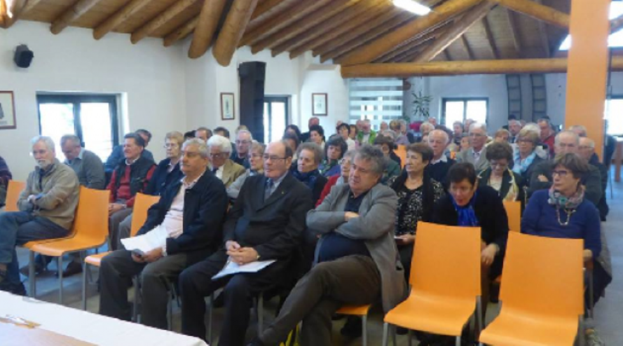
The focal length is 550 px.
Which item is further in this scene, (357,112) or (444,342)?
(357,112)

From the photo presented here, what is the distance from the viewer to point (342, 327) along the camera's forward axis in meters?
3.42

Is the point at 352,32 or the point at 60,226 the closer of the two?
the point at 60,226

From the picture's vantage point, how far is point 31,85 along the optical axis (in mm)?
6199

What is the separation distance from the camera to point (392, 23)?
11.0 meters

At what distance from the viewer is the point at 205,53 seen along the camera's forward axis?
8172 millimetres

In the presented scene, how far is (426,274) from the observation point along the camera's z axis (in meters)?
2.85

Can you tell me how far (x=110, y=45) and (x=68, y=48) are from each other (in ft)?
2.07

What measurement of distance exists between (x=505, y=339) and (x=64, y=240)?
314 cm

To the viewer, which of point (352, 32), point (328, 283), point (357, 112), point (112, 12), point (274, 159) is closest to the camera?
point (328, 283)

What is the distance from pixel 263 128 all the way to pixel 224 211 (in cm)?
583

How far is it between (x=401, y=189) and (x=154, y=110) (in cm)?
531

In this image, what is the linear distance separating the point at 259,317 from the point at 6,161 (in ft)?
14.3

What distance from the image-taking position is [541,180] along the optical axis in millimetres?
3963

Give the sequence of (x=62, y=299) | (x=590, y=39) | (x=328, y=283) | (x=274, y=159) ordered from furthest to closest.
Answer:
(x=590, y=39) → (x=62, y=299) → (x=274, y=159) → (x=328, y=283)

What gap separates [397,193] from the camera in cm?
348

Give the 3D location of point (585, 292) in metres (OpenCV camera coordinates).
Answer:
(1.58, 0.69, 3.14)

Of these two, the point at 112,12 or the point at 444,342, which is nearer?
the point at 444,342

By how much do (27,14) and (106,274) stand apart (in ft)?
13.4

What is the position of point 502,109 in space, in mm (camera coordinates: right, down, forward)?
(5383, -1800, 15406)

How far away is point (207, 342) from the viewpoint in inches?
126

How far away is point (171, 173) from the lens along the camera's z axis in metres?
3.72

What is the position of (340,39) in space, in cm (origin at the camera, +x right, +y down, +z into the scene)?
(57, -264, 1085)
